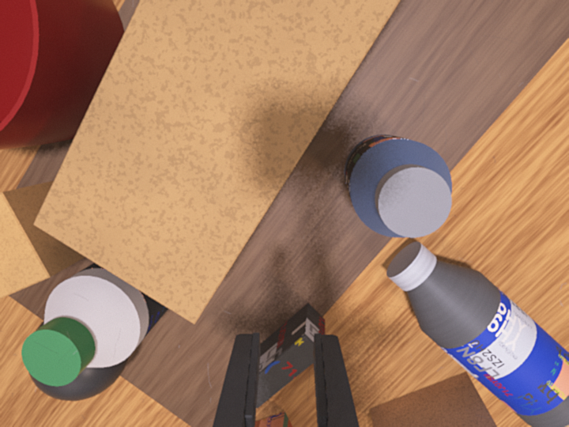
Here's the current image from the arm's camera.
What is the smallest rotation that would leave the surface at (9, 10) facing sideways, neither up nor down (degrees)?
90
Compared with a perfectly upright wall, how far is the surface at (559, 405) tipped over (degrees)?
88
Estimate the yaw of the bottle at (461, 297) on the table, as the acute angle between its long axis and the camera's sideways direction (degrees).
41
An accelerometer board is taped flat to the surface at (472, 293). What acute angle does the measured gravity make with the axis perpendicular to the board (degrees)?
45
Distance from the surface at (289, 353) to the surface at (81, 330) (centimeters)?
12
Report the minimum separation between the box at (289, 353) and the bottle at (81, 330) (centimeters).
7
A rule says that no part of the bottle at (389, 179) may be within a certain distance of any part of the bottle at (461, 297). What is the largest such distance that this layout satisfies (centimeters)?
2
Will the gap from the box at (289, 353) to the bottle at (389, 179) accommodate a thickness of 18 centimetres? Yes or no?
no
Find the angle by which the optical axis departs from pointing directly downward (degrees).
14
